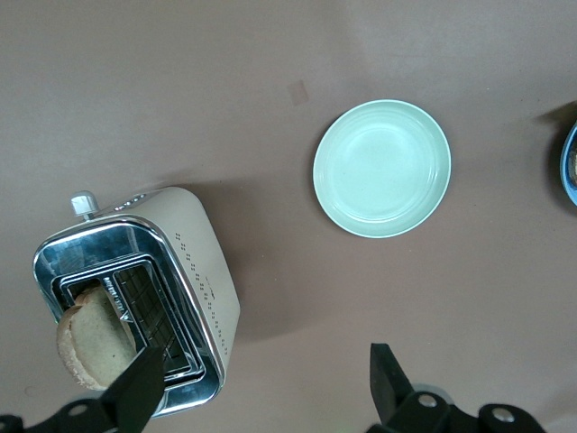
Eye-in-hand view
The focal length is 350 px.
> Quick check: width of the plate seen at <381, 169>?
7.9 inches.
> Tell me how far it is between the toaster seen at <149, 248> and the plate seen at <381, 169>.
13.3 inches.
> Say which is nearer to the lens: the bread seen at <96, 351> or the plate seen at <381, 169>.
The bread.
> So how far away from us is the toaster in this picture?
13.9 inches.
